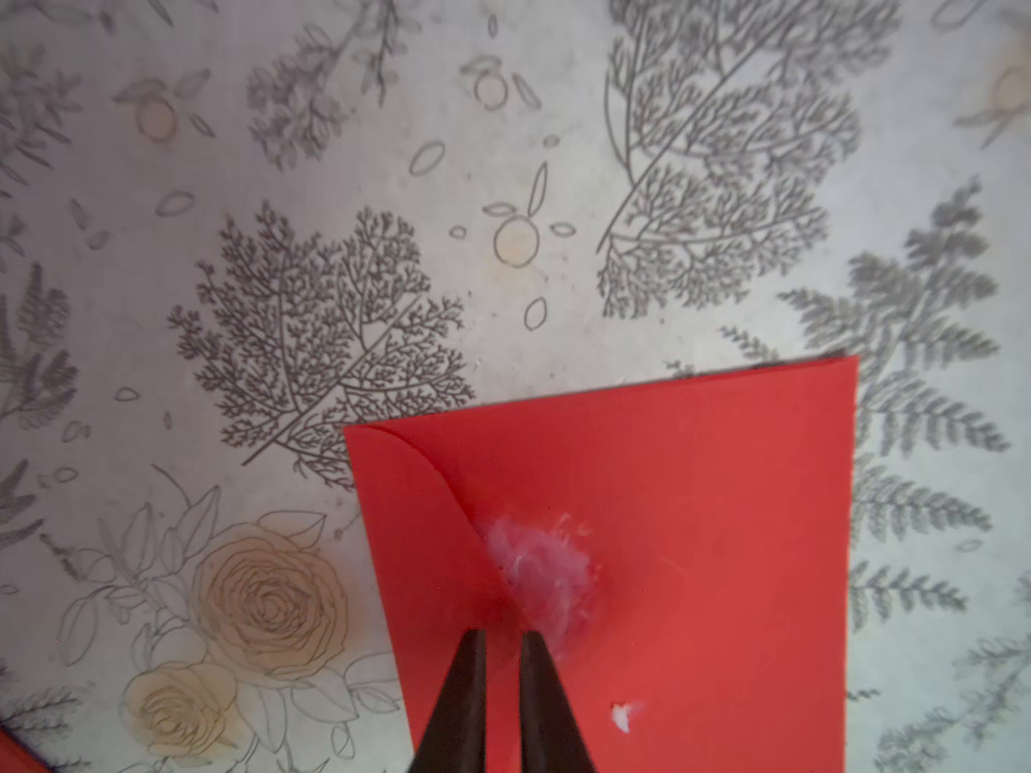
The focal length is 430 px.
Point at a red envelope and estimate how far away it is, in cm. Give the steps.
Position in the image: (672, 492)
Edge pixels: (387, 624), (847, 564)
Size in the image = √((847 - 387)² + (624 - 564)²) = 464 px
True size ≈ 10.7 cm
Depth = focal length × true size / size in the image = 430 × 10.7 / 464 = 9.9 cm
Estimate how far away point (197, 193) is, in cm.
8.2
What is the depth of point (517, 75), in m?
0.08
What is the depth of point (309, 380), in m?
0.09
